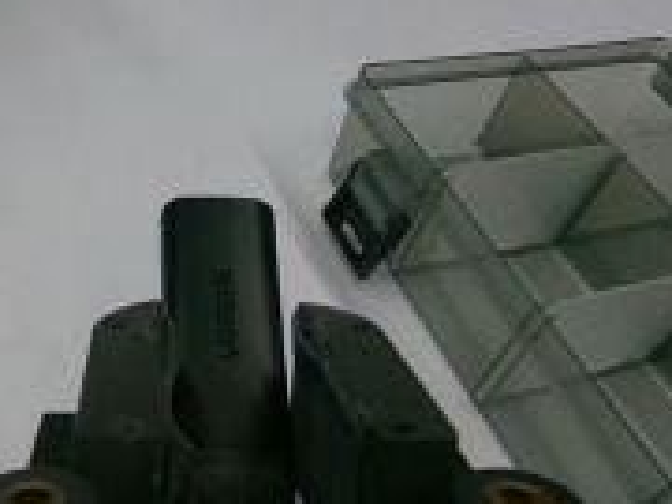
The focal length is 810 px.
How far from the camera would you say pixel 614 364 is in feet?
0.83

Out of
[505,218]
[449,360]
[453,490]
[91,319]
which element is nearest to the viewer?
[453,490]

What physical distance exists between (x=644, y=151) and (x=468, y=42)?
0.405 ft

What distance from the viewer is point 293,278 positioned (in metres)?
0.25

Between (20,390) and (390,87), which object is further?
(390,87)

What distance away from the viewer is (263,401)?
94 mm

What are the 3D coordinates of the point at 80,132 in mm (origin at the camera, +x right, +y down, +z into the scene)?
(-85, -41, 266)

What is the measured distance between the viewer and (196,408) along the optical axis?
0.297ft

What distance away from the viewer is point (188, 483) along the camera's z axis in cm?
8.6

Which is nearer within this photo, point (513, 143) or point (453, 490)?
point (453, 490)

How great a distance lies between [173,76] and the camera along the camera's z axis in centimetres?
30.0

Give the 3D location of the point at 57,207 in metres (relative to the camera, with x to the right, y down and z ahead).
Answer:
(-0.085, -0.014, 0.240)

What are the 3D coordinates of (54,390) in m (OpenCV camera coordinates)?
(-0.071, 0.035, 0.196)

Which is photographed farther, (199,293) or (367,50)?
(367,50)

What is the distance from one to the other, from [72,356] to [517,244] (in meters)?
0.15

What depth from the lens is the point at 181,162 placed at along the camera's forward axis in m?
0.27

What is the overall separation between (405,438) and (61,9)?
28.6cm

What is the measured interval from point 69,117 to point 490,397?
162 millimetres

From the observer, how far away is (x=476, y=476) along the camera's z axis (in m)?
0.08

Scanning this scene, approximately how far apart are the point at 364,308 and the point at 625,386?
0.08 metres

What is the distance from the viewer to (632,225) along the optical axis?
0.26 metres

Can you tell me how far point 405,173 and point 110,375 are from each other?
166 millimetres

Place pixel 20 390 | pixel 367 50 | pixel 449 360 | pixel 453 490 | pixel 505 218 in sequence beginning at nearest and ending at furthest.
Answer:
1. pixel 453 490
2. pixel 20 390
3. pixel 449 360
4. pixel 505 218
5. pixel 367 50
